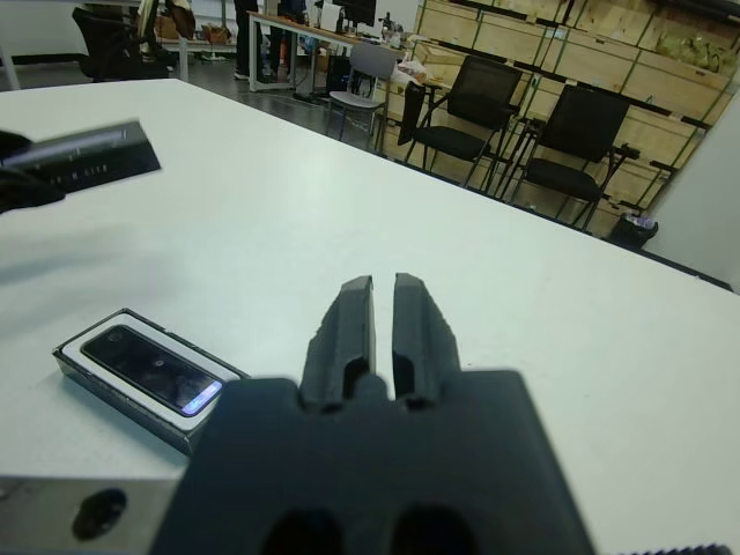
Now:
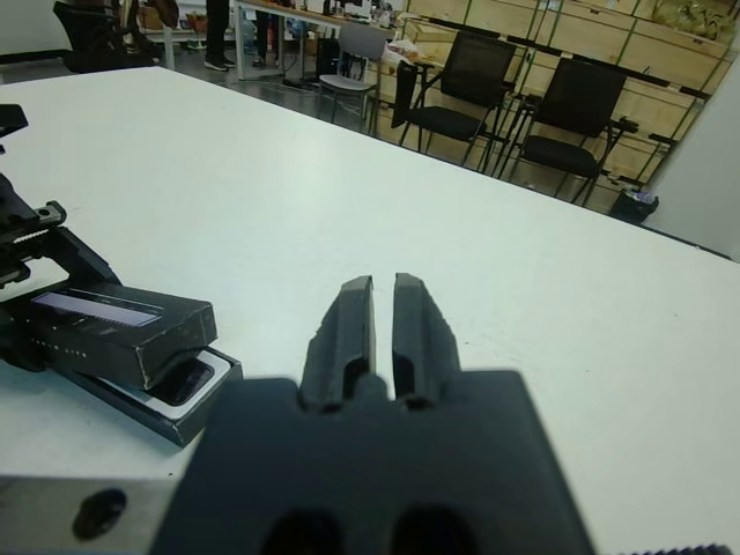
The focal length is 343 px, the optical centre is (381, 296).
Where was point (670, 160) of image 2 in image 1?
[670, 187]
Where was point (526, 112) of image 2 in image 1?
[530, 135]
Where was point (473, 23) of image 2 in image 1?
[481, 48]
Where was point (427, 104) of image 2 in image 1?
[433, 124]
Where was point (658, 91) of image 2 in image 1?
[660, 120]
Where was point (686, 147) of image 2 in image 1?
[686, 175]
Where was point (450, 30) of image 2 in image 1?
[458, 54]
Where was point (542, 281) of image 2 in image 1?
[543, 305]
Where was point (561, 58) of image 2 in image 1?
[565, 85]
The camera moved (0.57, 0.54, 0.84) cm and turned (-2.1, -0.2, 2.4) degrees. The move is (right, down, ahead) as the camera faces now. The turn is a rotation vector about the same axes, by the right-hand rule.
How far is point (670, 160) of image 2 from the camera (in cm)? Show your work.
In image 1: (670, 187)
Lens distortion: small
With the camera's turn undone = (670, 187) rotated by (2.1, 0.2, -2.4) degrees = (671, 160)
Disparity in x = 671 - 670 = 1 px, too small to triangulate
Depth by eye: about 208.1 cm
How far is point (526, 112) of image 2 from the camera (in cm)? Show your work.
In image 1: (530, 135)
Lens distortion: small
With the camera's turn undone = (530, 135) rotated by (2.1, 0.2, -2.4) degrees = (527, 113)
Disparity in x = 527 - 526 = 1 px, too small to triangulate
Depth by eye: about 214.0 cm
